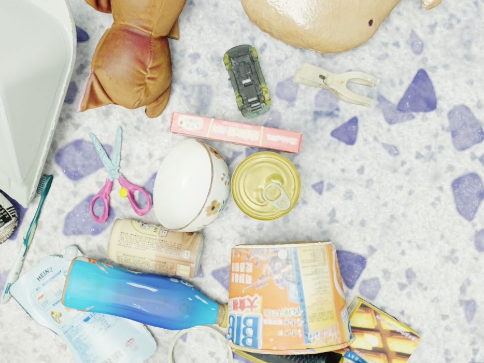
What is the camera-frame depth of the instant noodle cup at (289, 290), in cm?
55.6
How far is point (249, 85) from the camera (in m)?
0.577
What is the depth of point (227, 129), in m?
0.569
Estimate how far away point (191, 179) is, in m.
0.555
